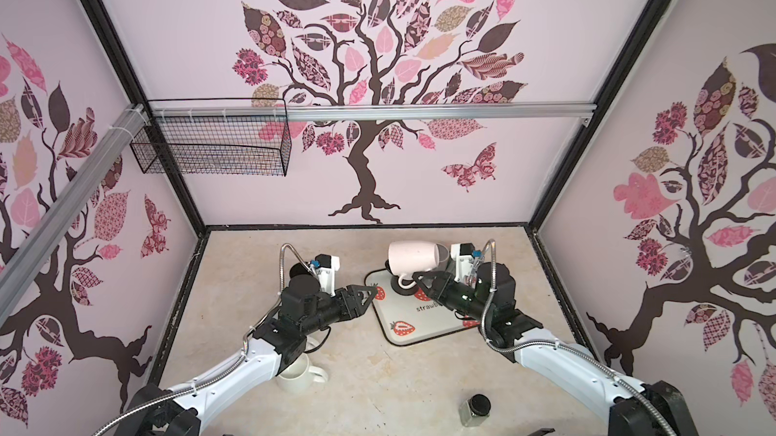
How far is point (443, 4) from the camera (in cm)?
76.9
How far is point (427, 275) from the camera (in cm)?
78.3
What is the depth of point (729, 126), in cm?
63.5
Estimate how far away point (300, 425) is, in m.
0.826
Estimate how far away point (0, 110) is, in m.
0.556
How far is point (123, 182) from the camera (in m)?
0.846
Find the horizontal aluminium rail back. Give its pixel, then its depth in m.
(575, 111), 0.944 m
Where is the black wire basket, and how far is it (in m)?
(262, 148), 0.830 m
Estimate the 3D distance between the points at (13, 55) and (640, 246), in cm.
130.2
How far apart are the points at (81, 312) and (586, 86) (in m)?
1.315
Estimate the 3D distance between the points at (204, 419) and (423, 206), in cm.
97.7
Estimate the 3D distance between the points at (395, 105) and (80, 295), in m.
0.863
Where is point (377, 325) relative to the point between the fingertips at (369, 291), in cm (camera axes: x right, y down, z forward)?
3.2, 11.1, 18.2
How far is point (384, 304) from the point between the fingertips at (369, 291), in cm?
26.1
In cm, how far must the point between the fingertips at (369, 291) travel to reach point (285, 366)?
26.3
